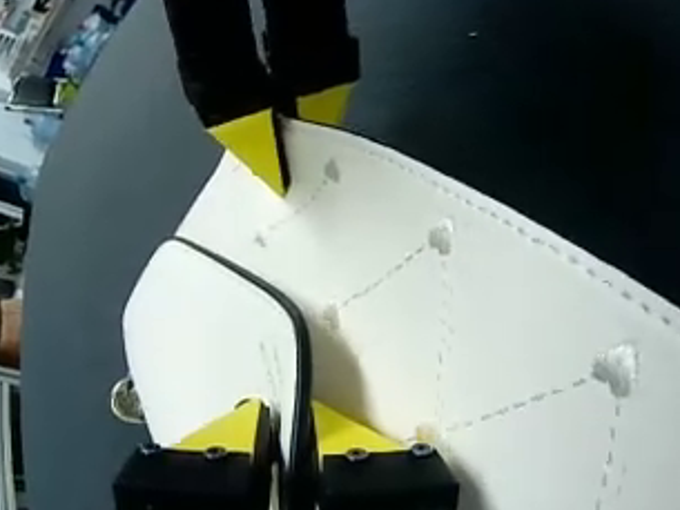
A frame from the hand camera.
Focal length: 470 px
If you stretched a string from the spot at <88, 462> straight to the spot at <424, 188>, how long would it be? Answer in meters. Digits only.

0.30

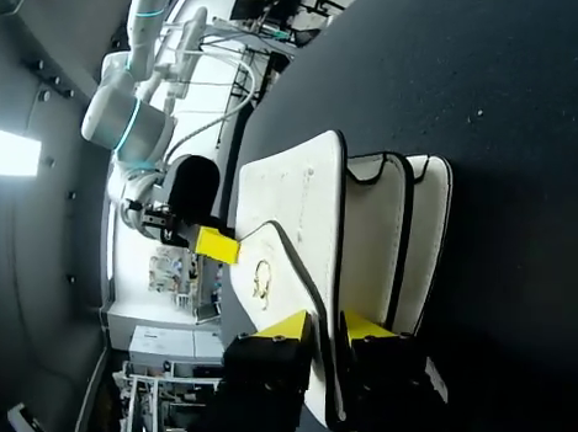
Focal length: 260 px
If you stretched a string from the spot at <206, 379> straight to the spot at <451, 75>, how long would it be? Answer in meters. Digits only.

4.17

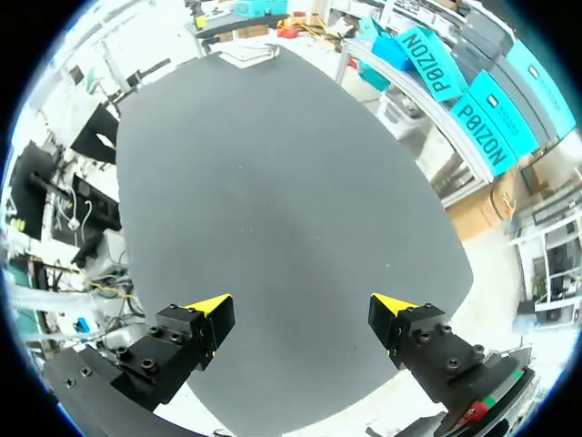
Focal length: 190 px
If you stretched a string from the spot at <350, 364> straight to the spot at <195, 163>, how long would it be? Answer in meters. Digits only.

0.50

